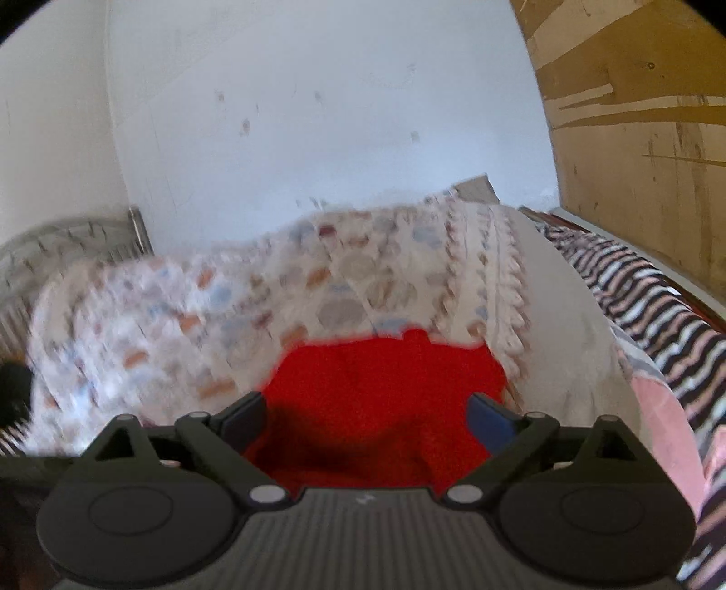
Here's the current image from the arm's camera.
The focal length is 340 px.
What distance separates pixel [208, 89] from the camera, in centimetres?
Around 132.7 cm.
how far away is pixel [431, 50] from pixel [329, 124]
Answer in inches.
Straight line: 23.1 in.
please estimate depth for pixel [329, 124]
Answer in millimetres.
Approximately 1347 mm.
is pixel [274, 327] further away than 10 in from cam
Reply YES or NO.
YES
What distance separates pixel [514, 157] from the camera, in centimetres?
Estimated at 125.8 cm.
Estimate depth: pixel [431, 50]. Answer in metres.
Its depth is about 1.112 m.
